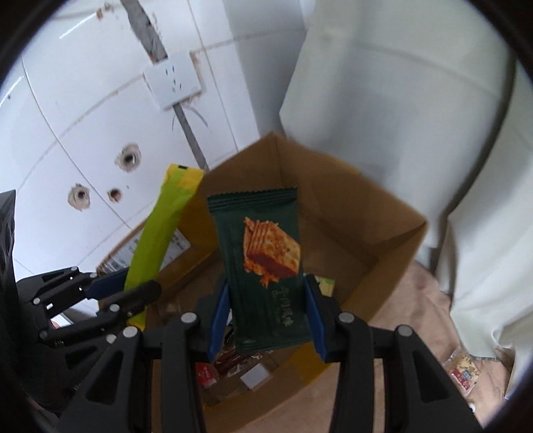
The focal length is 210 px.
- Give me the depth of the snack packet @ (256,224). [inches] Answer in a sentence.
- From the lens, the snack packet @ (256,224) is about 4 in away.
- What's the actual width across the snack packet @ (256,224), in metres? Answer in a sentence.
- The width across the snack packet @ (256,224) works out to 0.04 m.
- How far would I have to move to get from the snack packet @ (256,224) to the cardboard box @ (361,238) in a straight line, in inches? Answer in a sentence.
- The actual distance between the snack packet @ (256,224) and the cardboard box @ (361,238) is close to 8 in.
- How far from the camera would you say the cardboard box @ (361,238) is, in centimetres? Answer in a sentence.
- The cardboard box @ (361,238) sits 26 cm from the camera.
